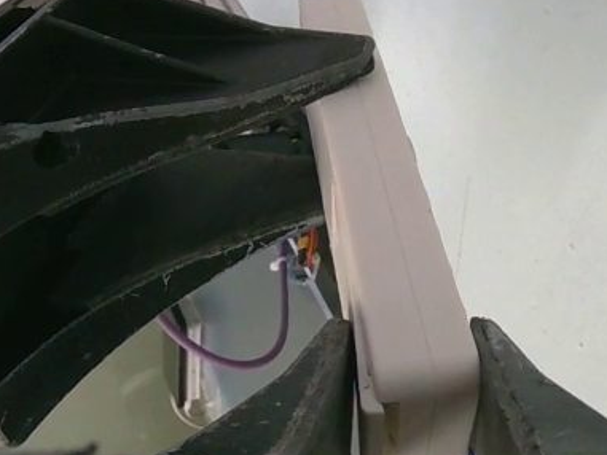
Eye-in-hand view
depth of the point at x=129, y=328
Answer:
Around 193 millimeters.
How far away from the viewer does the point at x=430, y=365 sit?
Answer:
Around 115 millimeters.
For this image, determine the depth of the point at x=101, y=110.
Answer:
Around 180 millimeters.
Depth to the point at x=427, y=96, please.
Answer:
Around 384 millimeters.
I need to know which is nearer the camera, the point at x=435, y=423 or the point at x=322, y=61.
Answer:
The point at x=435, y=423.
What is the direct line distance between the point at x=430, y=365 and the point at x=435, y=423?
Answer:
Around 13 millimeters.
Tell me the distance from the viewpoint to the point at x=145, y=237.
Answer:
Around 197 millimeters.
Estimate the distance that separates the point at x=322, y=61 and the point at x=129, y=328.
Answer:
Around 88 millimeters.
